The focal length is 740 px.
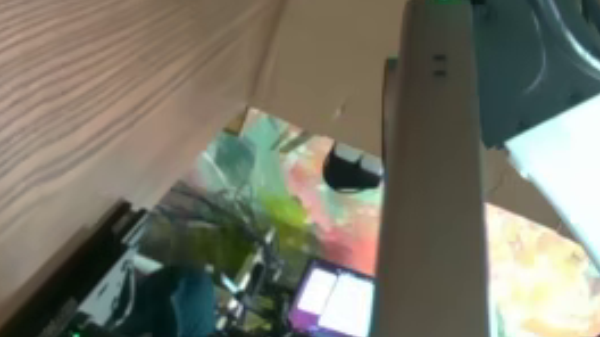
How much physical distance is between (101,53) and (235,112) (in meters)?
0.49

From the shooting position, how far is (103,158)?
1.640 ft

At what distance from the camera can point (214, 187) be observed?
248.7cm

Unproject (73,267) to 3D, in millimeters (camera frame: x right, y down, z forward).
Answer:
(-149, 67, 526)

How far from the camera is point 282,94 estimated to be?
0.94 m

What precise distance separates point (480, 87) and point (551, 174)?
0.186 ft

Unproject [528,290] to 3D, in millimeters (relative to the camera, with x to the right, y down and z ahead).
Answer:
(813, 433, 2520)

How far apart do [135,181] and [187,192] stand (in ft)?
6.04

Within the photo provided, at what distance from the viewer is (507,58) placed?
24.7 centimetres

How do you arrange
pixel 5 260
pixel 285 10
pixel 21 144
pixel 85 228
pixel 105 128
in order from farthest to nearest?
1. pixel 285 10
2. pixel 85 228
3. pixel 105 128
4. pixel 5 260
5. pixel 21 144

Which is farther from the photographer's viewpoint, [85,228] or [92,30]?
[85,228]

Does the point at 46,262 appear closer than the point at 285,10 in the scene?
Yes

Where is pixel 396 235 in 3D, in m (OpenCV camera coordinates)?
(0.011, 0.008, 0.083)

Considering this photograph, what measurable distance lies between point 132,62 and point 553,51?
0.960ft

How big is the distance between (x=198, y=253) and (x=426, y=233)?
2.23 meters

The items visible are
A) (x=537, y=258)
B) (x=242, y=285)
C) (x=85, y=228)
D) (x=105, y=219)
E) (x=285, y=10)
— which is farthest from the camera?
(x=537, y=258)

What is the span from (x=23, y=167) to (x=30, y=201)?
0.04m

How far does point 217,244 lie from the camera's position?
7.638 ft

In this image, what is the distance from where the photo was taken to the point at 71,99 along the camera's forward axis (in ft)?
1.34

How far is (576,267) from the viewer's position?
8.059 ft

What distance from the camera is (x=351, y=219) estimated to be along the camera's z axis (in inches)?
96.69

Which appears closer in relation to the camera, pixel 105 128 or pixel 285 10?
pixel 105 128

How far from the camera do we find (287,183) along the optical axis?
2452mm
